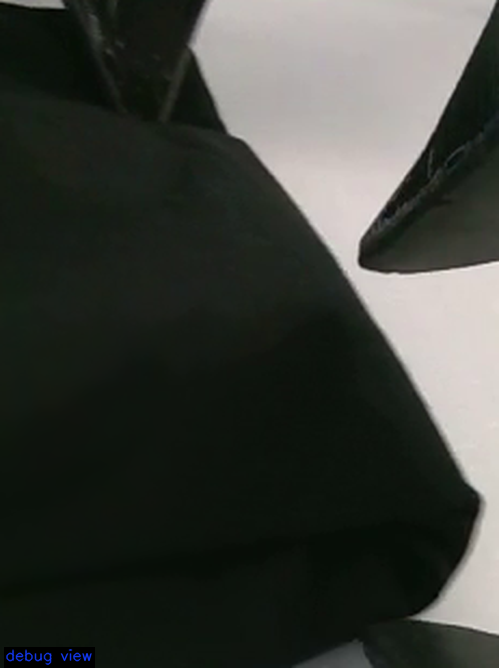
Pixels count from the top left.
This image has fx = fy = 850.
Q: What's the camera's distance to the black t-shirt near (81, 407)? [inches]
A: 5.6 in
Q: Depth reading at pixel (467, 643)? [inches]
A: 5.1 in
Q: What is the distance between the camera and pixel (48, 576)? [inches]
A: 4.8 in
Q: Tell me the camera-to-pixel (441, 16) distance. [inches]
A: 14.8 in
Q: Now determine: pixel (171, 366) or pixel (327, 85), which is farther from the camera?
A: Pixel (327, 85)
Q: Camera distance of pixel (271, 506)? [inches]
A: 5.6 in
